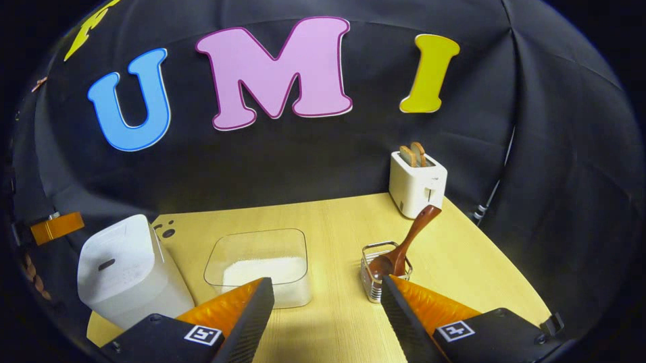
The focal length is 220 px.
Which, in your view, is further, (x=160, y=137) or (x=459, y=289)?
(x=160, y=137)

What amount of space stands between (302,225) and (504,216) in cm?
77.6

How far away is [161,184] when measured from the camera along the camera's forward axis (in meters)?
0.584

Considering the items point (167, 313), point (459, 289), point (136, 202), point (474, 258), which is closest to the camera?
point (167, 313)

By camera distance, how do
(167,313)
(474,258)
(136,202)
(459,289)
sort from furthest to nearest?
(136,202)
(474,258)
(459,289)
(167,313)

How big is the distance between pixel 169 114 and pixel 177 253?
45.5 centimetres

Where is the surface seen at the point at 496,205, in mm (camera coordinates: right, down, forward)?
(702, 101, 671)

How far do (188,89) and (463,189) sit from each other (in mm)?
995

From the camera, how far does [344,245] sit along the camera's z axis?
0.542 metres

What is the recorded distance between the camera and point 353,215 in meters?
0.657

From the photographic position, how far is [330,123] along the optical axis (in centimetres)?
57.0

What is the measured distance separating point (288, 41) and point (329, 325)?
0.682 meters

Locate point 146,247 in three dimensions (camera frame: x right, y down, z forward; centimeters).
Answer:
(-30.7, 12.8, 27.0)

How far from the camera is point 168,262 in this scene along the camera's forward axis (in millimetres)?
336

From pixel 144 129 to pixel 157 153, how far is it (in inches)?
4.05

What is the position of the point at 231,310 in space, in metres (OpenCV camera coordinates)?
(-0.050, 0.080, 0.092)

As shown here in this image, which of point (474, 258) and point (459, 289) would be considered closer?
point (459, 289)

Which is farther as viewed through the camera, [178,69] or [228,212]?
[228,212]

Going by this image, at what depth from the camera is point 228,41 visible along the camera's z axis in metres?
0.362

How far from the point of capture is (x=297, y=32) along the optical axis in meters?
0.387

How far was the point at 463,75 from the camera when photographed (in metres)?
0.505

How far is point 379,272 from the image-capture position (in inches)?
14.03

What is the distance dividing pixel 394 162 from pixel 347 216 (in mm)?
245
